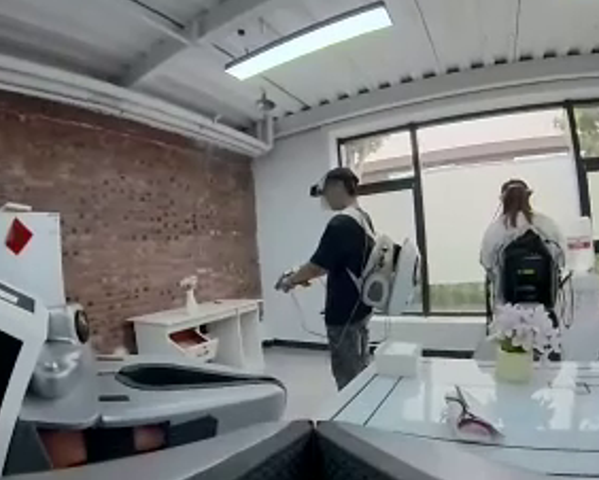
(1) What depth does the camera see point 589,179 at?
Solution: Roughly 2511 mm.
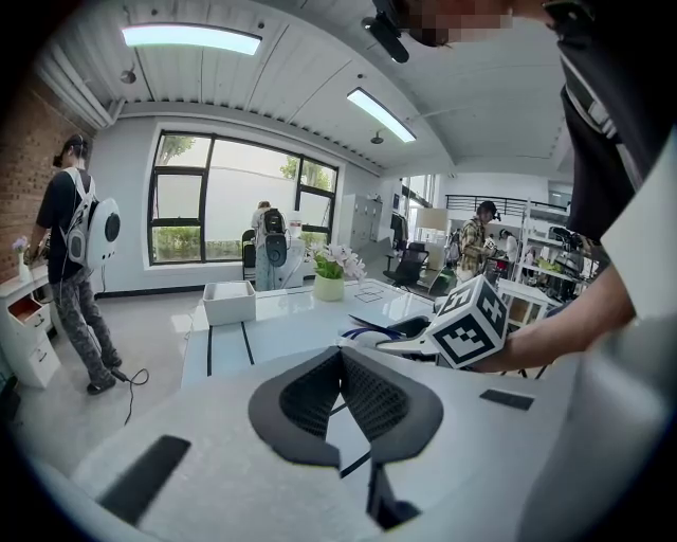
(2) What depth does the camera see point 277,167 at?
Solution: Roughly 2656 mm.
